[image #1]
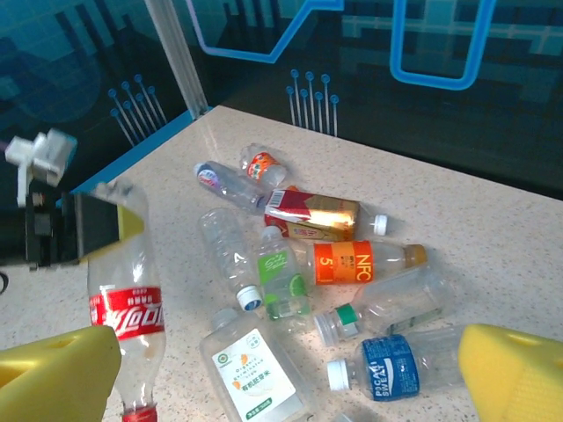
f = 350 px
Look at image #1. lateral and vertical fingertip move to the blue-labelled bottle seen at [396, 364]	11cm to the right, then 21cm down
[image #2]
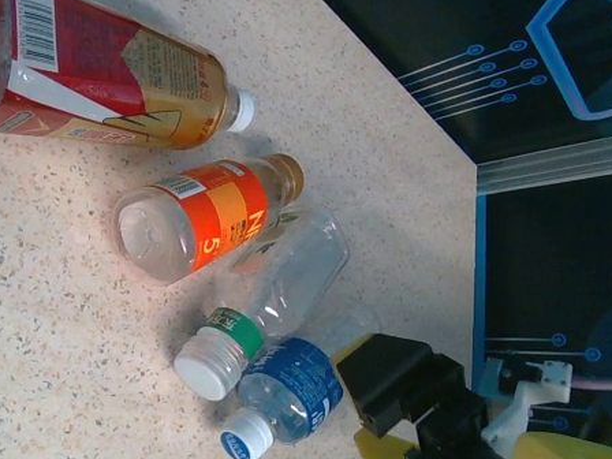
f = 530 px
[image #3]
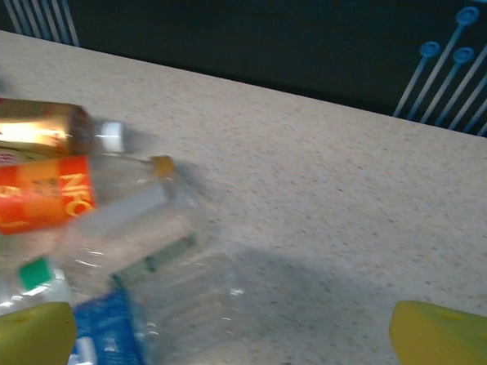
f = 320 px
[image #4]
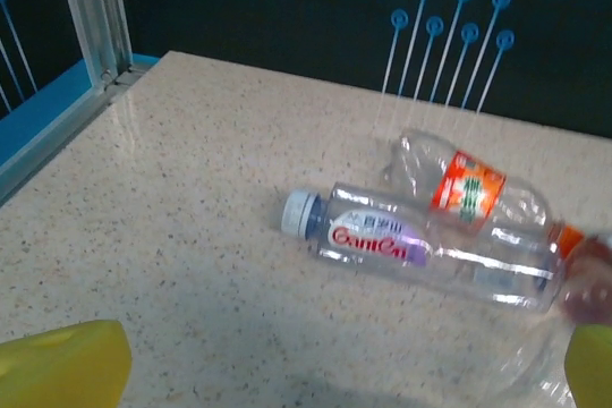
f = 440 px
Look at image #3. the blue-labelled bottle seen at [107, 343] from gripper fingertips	11cm
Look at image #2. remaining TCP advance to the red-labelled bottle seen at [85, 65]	20cm
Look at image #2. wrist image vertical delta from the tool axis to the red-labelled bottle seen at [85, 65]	4cm up
